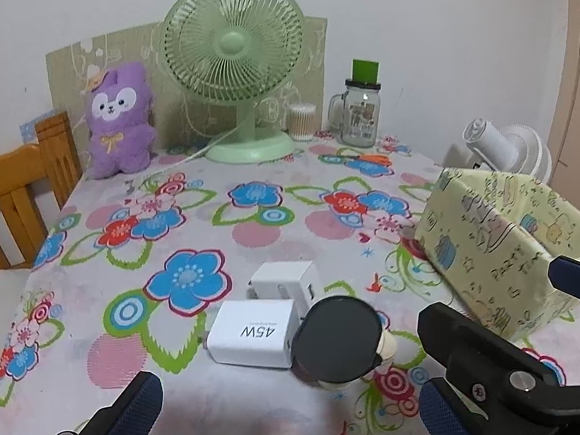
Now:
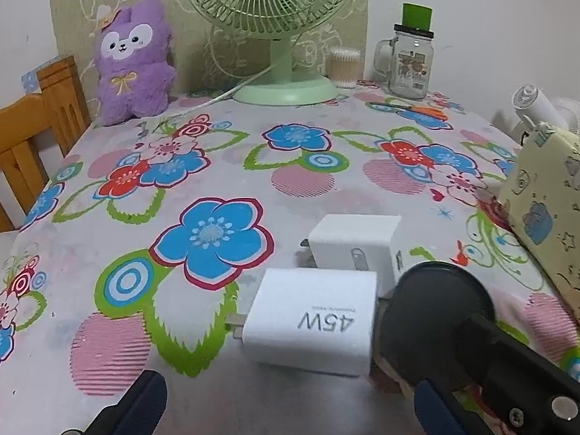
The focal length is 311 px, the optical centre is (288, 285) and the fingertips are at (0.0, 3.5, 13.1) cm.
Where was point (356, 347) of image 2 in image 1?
[276, 347]
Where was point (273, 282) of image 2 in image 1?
[226, 308]
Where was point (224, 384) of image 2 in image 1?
[196, 376]
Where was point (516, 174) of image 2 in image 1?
[427, 214]
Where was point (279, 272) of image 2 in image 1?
[231, 302]
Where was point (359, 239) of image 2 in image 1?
[282, 279]
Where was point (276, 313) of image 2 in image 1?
[227, 328]
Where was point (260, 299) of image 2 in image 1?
[218, 320]
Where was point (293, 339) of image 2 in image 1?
[238, 344]
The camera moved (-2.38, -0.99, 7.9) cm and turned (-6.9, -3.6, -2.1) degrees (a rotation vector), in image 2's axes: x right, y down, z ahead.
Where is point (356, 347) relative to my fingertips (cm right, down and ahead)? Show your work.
In image 1: (276, 347)
Lens distortion: small
Corrected for the turn = (276, 347) rotated by (6.9, 3.6, 2.1) degrees = (294, 309)
Shift in x = 294 - 356 = -62 px
Pixels from centre = 294 - 288 = 6 px
Depth = (focal length * move right - pixels from centre * move ahead) / shift = (311 * (-2.38) - 6 * 7.9) / (-62) = (-740.18 - 47.4) / (-62) = -787.58 / (-62) = 12.7 cm
Right of the camera = (x - centre x) * depth / focal length = (356 - 288) * 12.7 / 311 = 2.8 cm
Down from the camera = (y - centre y) * depth / focal length = (347 - 285) * 12.7 / 311 = 2.5 cm
From the fingertips = (right, down, depth) - fingertips = (2.8, 2.5, 12.7) - (0.0, 3.5, 13.1) = (2.8, -1.0, -0.4) cm
Between the fingers? maybe
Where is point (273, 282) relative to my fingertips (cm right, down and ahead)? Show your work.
In image 1: (226, 308)
Lens distortion: small
Corrected for the turn = (226, 308) rotated by (6.9, 3.6, 2.1) degrees = (246, 269)
Shift in x = 246 - 273 = -27 px
Pixels from centre = 246 - 288 = -42 px
Depth = (focal length * move right - pixels from centre * move ahead) / shift = (311 * (-2.38) - (-42) * 7.9) / (-27) = (-740.18 - (-331.8)) / (-27) = -408.38 / (-27) = 15.1 cm
Right of the camera = (x - centre x) * depth / focal length = (273 - 288) * 15.1 / 311 = -0.7 cm
Down from the camera = (y - centre y) * depth / focal length = (282 - 285) * 15.1 / 311 = -0.1 cm
From the fingertips = (right, down, depth) - fingertips = (-0.7, -0.1, 15.1) - (0.0, 3.5, 13.1) = (-0.7, -3.6, 2.0) cm
Between the fingers? no
